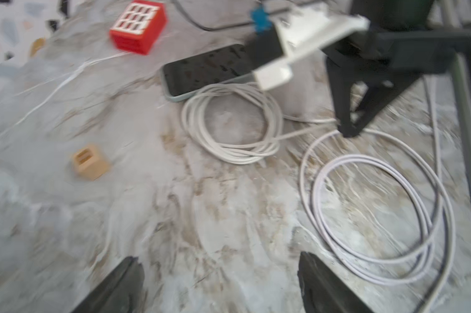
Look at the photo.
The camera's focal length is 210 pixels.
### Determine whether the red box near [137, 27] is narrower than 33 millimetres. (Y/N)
N

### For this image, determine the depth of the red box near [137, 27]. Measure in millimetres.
roughly 368 millimetres

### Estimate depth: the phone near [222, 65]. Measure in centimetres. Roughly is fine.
roughly 35 centimetres

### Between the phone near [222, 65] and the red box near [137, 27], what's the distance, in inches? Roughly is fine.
roughly 6 inches

